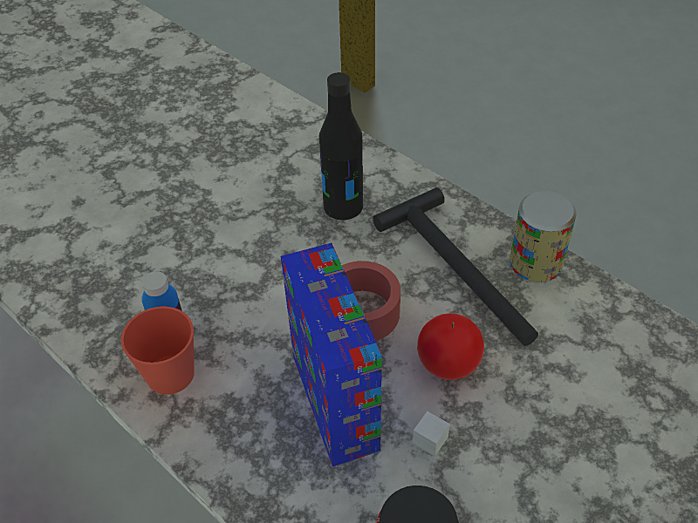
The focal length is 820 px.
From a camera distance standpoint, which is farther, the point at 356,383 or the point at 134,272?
the point at 134,272

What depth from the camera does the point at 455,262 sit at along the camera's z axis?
3.692 feet

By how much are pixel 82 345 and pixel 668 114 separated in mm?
1995

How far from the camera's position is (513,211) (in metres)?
2.21

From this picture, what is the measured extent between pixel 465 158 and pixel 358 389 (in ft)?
5.26

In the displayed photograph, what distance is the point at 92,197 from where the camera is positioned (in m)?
1.26

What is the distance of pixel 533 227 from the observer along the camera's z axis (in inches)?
41.34

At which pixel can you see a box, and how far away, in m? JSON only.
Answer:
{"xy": [334, 353], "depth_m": 0.813}

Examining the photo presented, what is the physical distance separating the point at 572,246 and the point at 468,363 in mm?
1230

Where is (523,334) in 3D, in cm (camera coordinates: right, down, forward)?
(22.3, 9.3, 104.1)

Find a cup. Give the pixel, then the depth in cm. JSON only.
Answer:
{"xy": [159, 344], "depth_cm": 103.7}

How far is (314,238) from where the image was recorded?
1191mm

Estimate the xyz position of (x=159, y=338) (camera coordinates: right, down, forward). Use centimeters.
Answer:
(-24.0, 9.8, 103.2)

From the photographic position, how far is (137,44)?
153.0 centimetres

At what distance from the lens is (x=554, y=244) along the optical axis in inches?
41.90

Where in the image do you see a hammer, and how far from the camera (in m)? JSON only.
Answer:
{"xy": [455, 259], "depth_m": 1.126}

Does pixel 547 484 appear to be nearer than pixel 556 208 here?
Yes

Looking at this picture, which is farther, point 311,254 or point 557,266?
point 557,266

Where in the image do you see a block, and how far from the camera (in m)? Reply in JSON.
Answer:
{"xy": [430, 433], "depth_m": 0.940}

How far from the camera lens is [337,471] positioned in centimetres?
94.5

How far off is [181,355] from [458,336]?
329 mm
